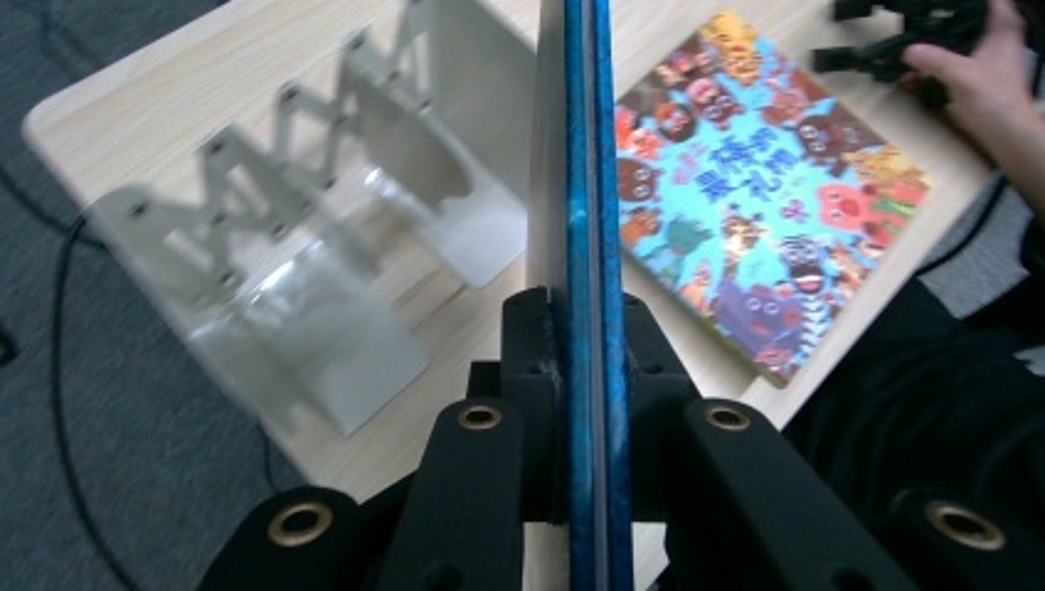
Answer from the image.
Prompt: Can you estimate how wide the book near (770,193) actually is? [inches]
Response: about 10.1 in

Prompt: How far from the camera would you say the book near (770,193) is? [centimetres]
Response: about 46.1 cm

